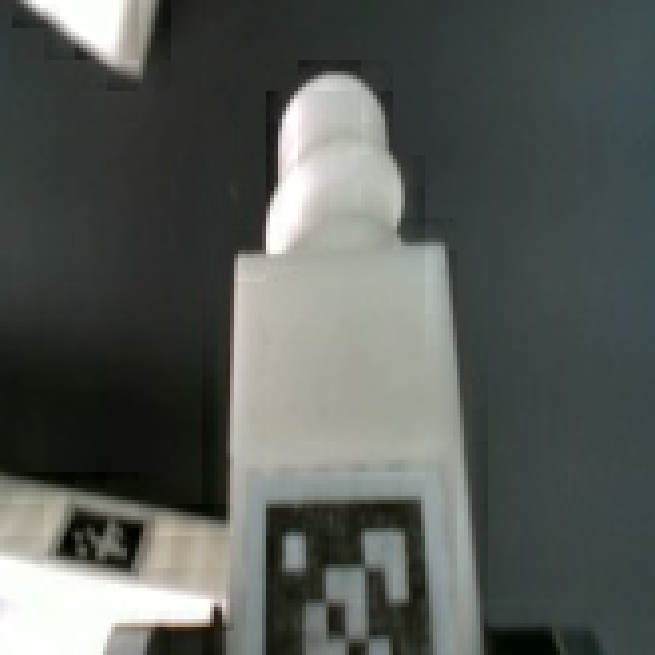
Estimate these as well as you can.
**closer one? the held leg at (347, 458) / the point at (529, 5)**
the held leg at (347, 458)

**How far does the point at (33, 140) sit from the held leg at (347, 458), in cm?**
13.4 centimeters

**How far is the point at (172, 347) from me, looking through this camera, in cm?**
18.4 centimeters

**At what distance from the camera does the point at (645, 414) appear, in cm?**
20.1 centimeters

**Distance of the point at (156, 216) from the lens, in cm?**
17.9 centimeters

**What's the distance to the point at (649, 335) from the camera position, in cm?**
19.8 centimeters

